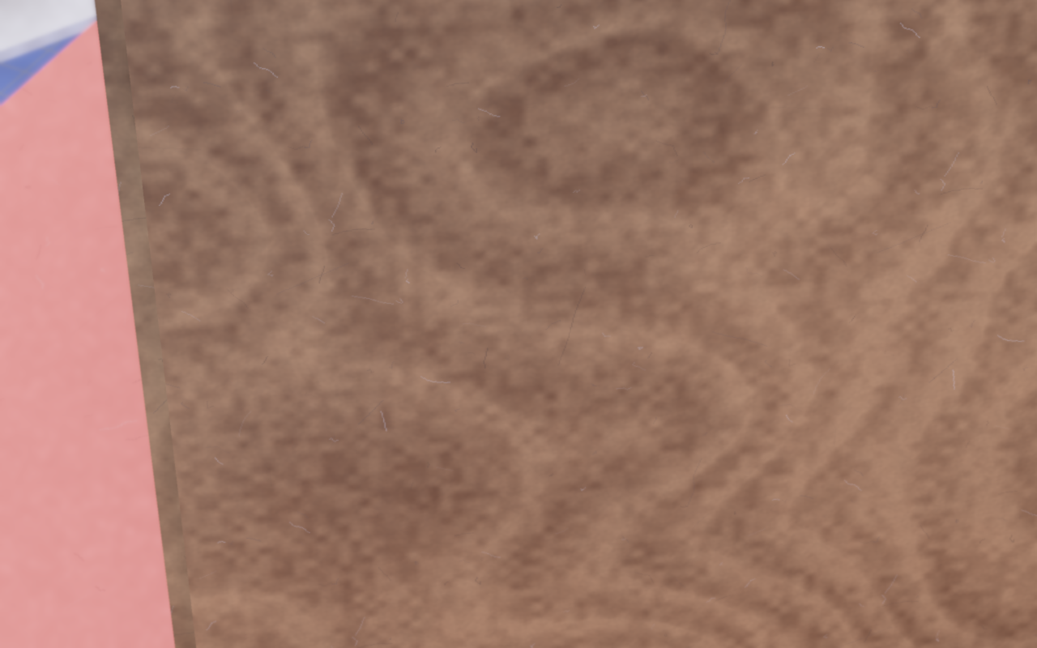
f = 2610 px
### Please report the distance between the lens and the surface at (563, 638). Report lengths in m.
The camera is 0.389 metres from the surface at (563, 638).

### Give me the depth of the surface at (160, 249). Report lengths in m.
Approximately 0.331 metres.

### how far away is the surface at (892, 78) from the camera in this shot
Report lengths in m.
Roughly 0.326 metres from the viewpoint.

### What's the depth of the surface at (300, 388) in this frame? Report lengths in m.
About 0.350 metres from the camera.

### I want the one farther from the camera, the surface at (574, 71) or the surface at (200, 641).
The surface at (200, 641), by depth.

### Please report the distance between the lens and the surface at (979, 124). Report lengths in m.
Its depth is about 0.333 metres.

